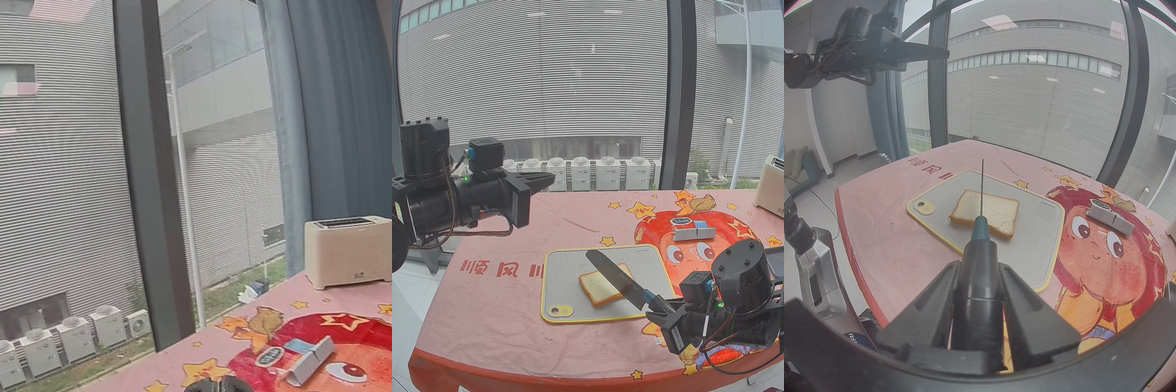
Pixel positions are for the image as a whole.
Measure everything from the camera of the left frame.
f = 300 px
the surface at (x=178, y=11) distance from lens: 105.4 cm
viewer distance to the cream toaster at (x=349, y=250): 68.1 cm
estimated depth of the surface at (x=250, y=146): 127.7 cm
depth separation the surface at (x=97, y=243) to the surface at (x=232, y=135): 32.9 cm
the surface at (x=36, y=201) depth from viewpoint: 77.5 cm
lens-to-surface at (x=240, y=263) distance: 122.6 cm
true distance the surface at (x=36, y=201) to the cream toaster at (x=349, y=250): 84.2 cm
